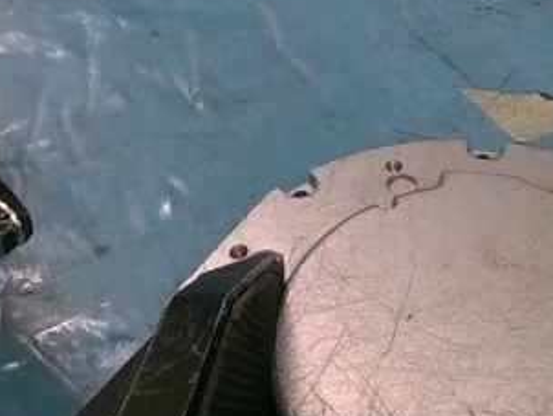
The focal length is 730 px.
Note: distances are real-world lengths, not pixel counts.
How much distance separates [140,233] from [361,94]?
0.241 ft

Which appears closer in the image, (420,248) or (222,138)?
(420,248)

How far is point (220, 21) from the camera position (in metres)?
0.228

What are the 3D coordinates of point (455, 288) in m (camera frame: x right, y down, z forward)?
(0.025, 0.011, 0.099)

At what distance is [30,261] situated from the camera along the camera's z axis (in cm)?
16.6

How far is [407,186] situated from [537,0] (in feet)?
0.491

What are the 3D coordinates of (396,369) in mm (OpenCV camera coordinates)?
(15, 21, 91)

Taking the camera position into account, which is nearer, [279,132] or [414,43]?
[279,132]

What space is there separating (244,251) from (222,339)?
0.101ft

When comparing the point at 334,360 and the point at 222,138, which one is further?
the point at 222,138

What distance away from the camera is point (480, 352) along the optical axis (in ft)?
0.298

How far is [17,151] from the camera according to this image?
190 mm

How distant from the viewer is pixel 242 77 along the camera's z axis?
20.8 cm

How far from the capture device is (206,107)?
0.200m

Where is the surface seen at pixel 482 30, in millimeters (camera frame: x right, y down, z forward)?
(65, -56, 223)

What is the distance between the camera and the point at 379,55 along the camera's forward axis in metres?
0.214

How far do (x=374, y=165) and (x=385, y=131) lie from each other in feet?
0.237

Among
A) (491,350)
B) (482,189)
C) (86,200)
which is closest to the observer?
(491,350)

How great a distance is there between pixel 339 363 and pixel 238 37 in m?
0.149

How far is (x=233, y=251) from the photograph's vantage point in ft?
0.362

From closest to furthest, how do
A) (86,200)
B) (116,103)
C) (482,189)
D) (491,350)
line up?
1. (491,350)
2. (482,189)
3. (86,200)
4. (116,103)

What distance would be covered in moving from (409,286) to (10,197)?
68mm

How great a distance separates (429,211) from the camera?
0.109 m
